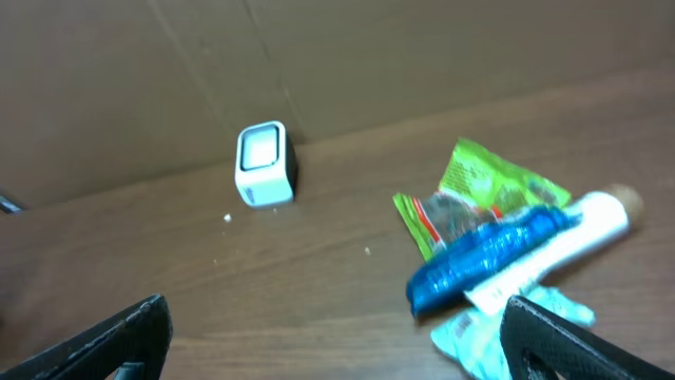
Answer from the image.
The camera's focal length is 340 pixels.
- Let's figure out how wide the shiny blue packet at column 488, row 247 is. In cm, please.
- My estimate is 4.6 centimeters.
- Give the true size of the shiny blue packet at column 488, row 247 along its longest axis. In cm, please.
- It comes to about 18.2 centimeters.
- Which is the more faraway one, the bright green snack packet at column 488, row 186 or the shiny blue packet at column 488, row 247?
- The bright green snack packet is further away.
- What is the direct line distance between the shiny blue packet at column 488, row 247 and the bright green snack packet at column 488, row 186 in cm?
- The distance is about 10.5 centimeters.
